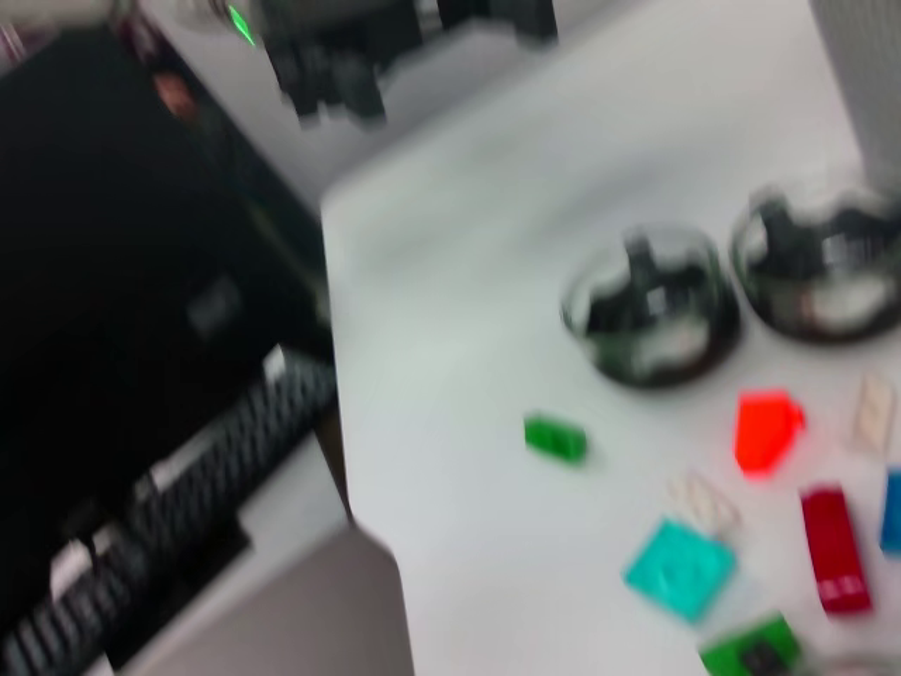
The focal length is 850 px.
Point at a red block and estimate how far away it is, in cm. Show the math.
Position in the image: (842, 590)
Edges: (817, 489), (849, 613)
Span in pixels = √((849 − 817)² + (613 − 489)²) = 128 px
True span ≈ 4.7 cm
Depth = focal length × true span ÷ span in pixels = 850 × 4.7 ÷ 128 = 31.2 cm
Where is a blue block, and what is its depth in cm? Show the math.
Position in the image: (683, 569)
Edges: (646, 545), (717, 592)
Span in pixels = √((717 − 646)² + (592 − 545)²) = 85 px
True span ≈ 3.2 cm
Depth = focal length × true span ÷ span in pixels = 850 × 3.2 ÷ 85 = 32.0 cm
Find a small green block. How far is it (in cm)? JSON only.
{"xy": [561, 440], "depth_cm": 40.4}
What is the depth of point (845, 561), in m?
0.292
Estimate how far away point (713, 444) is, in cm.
36.7
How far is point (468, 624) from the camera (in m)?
0.368
